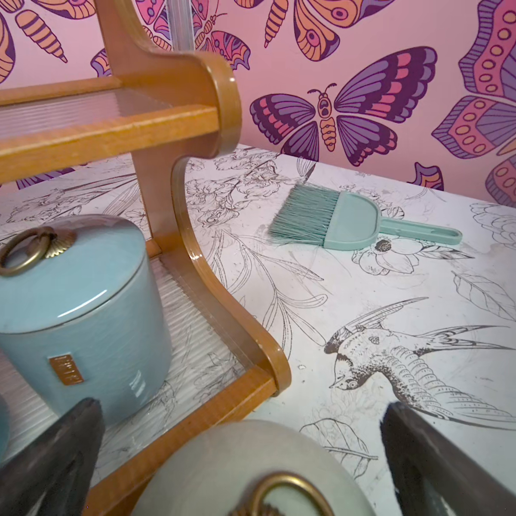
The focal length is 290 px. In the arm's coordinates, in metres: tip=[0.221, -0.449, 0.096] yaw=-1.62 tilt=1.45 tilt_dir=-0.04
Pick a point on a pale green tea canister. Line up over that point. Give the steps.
Pale green tea canister: pixel (64, 298)
Going straight down, the gripper lands at: (249, 515)
Error right in the image ≈ -0.075 m
Error up in the image ≈ 0.039 m
Image right, in the arm's axes = (cos(yaw), sin(yaw)) = (cos(-1.62), sin(-1.62)) = (-0.049, -0.999)
Image up, in the arm's axes = (-sin(yaw), cos(yaw)) = (0.999, -0.049)
Move = error right × image right + error up × image up = -0.075 × (-0.049, -0.999) + 0.039 × (0.999, -0.049) = (0.043, 0.073) m
Target = tip + move = (0.221, -0.449) + (0.043, 0.073) = (0.264, -0.376) m
Length of the move = √(0.043² + 0.073²) = 0.085 m
Already lined up (within 0.02 m)? 0.085 ≥ 0.02, so no
